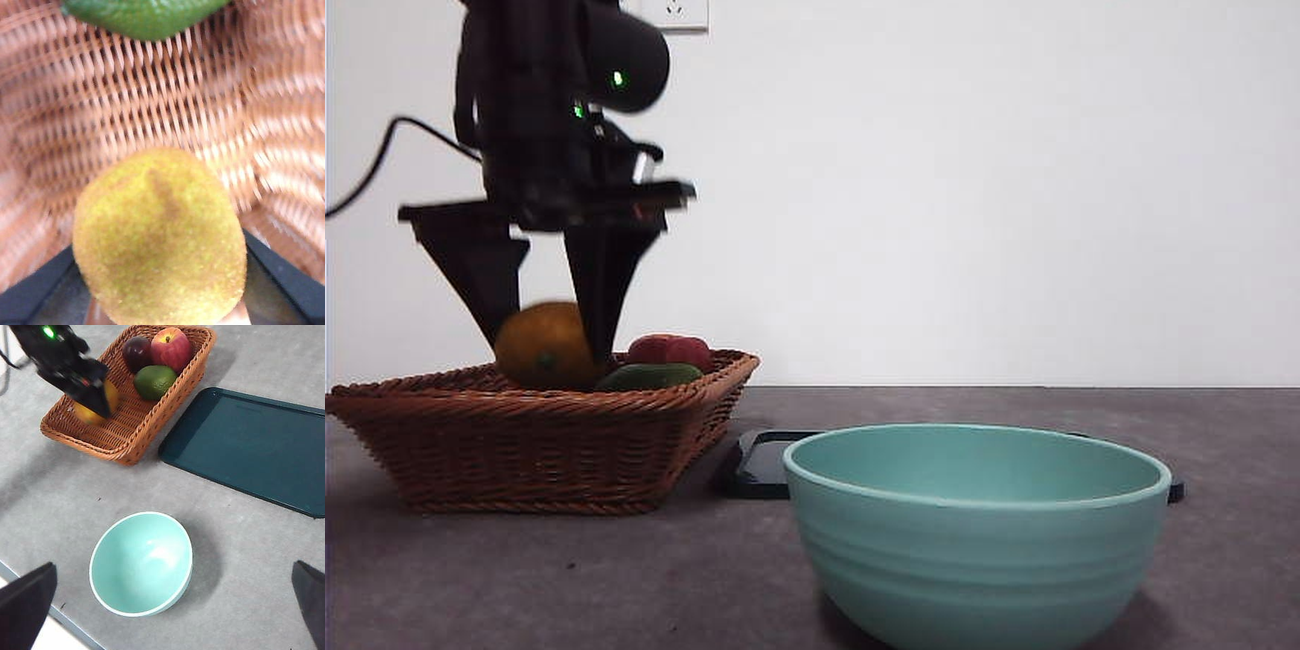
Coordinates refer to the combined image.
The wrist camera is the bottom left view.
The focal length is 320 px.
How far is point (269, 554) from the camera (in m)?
0.37
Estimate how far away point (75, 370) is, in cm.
43.6
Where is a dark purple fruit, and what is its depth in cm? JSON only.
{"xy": [136, 354], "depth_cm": 55.3}
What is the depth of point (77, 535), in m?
0.47
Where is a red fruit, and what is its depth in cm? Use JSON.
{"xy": [170, 348], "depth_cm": 51.7}
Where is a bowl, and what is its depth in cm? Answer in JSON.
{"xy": [141, 563], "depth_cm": 41.1}
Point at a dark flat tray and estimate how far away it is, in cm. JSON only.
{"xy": [269, 448], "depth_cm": 44.8}
